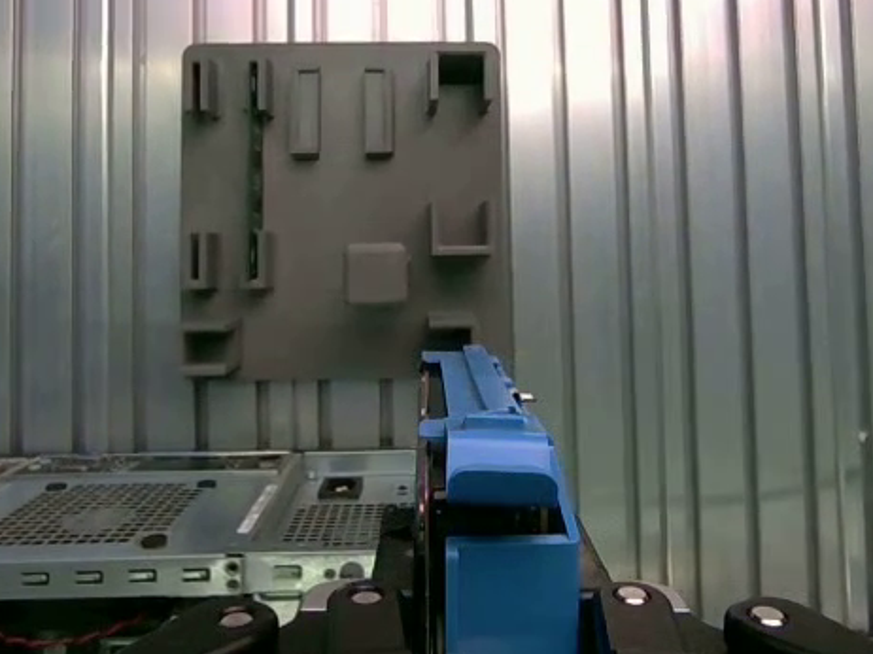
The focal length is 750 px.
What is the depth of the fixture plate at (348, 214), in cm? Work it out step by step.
Actual span ≈ 21.5 cm
Edge pixels: (343, 44), (347, 378)
Span in pixels = √((347 - 343)² + (378 - 44)²) = 334 px
Distance from the camera = focal length × actual span / span in pixels = 750 × 21.5 / 334 = 48.3 cm
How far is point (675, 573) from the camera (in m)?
0.486
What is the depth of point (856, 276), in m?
0.500
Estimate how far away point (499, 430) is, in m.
0.122
